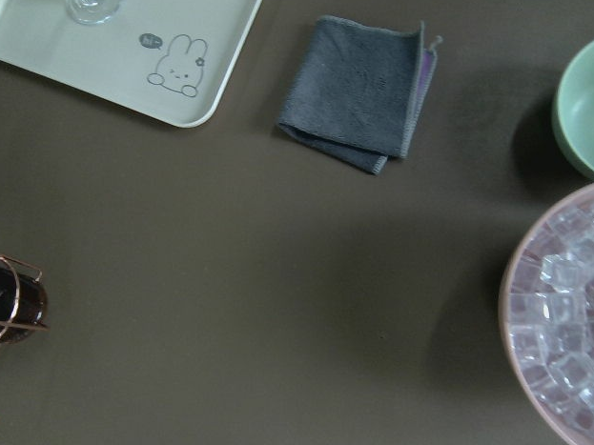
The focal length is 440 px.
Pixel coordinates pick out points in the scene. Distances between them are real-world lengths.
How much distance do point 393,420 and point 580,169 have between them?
0.272 m

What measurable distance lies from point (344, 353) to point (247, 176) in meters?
0.195

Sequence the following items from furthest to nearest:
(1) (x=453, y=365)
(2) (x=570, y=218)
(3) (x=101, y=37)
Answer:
(3) (x=101, y=37)
(1) (x=453, y=365)
(2) (x=570, y=218)

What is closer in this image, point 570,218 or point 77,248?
point 570,218

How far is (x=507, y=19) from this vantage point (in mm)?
427

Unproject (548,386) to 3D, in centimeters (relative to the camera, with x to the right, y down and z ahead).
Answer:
(18.3, 11.9, 32.0)

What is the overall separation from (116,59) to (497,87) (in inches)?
15.58

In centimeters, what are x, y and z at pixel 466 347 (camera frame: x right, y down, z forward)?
(15.0, 11.0, 39.0)

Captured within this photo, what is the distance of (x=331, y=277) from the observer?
1.364 ft

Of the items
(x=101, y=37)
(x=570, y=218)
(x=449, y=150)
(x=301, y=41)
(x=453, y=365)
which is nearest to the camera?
(x=570, y=218)

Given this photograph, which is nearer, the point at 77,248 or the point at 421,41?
the point at 421,41

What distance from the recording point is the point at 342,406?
0.398 m

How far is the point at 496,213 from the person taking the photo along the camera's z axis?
1.321 ft

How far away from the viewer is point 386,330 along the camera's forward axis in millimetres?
402

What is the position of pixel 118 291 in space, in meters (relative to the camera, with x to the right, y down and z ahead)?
(-0.180, 0.069, 0.444)

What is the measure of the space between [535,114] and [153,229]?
0.385 m

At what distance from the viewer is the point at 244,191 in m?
0.441

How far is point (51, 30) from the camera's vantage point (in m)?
0.500

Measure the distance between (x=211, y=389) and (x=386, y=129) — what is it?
29.7 centimetres

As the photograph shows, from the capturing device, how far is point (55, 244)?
0.461 m

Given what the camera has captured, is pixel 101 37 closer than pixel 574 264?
No

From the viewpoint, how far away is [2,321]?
390mm

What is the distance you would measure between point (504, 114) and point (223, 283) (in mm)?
312
